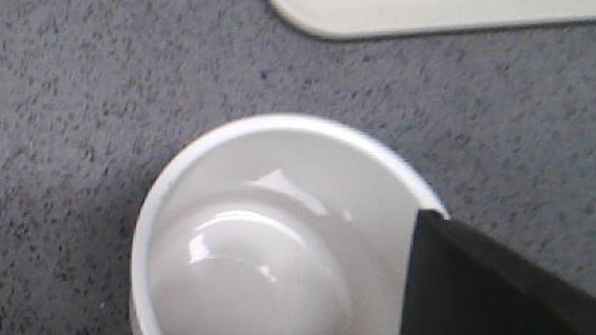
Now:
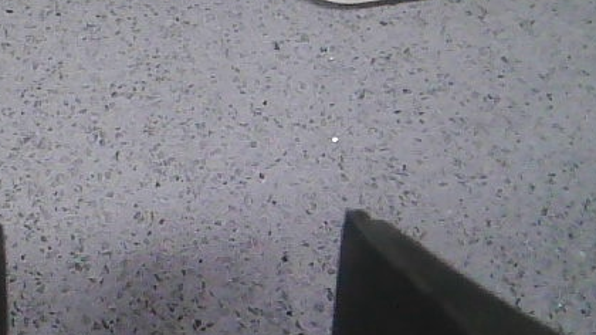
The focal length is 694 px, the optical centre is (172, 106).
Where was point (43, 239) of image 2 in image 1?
[32, 248]
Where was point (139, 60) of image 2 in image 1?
[132, 80]
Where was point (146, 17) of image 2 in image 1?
[141, 39]
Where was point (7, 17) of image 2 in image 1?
[6, 31]
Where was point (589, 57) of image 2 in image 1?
[558, 104]
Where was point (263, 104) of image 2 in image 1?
hidden
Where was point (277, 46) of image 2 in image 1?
[264, 75]
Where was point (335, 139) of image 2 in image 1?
hidden
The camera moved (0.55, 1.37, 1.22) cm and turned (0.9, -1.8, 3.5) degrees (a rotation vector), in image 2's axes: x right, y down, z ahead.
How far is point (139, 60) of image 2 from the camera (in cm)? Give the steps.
Same point in image 1: (132, 80)
Lens distortion: small
Without the rotation = (132, 80) rotated by (-0.9, 1.8, -3.5) degrees = (153, 93)
Shift in y = 93 - 60 = 33 px
Pixels from centre = 93 - 106 = -13 px
Depth = (focal length * move down - pixels from centre * move ahead) / shift = (694 * 1.37 - (-13) * 1.22) / 33 = (950.78 - (-15.86)) / 33 = 966.64 / 33 = 29.3 cm
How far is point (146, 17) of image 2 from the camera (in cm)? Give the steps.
Same point in image 1: (141, 39)
Lens distortion: small
Without the rotation = (141, 39) rotated by (-0.9, 1.8, -3.5) degrees = (159, 51)
Shift in y = 51 - 17 = 34 px
Pixels from centre = 51 - 106 = -55 px
Depth = (focal length * move down - pixels from centre * move ahead) / shift = (694 * 1.37 - (-55) * 1.22) / 34 = (950.78 - (-67.1)) / 34 = 1017.88 / 34 = 29.9 cm
